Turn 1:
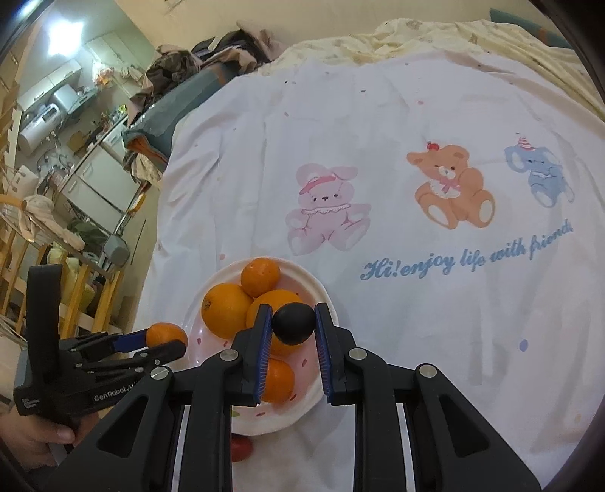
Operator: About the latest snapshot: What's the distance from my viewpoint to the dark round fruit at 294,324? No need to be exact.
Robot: 110 mm
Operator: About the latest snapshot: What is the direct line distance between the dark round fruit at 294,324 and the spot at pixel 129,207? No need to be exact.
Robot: 2707 mm
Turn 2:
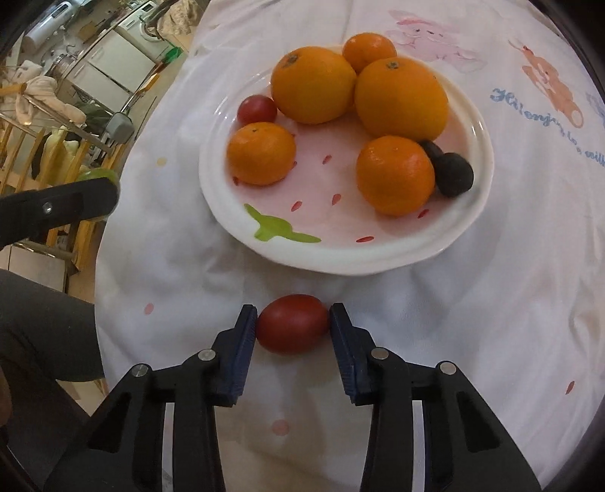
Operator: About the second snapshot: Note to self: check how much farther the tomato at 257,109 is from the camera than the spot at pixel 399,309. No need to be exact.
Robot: 29 mm
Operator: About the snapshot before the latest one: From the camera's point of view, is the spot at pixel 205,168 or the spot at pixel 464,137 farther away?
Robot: the spot at pixel 205,168
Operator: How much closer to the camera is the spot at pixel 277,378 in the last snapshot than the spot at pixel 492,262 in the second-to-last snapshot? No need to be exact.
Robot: 49 mm
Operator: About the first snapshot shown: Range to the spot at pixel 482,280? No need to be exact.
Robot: 166 mm
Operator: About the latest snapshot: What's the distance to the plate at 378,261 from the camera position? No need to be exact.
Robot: 101 mm
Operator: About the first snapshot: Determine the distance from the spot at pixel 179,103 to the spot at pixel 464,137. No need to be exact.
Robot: 634 mm
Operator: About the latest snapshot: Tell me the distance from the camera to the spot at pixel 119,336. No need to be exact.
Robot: 152 mm
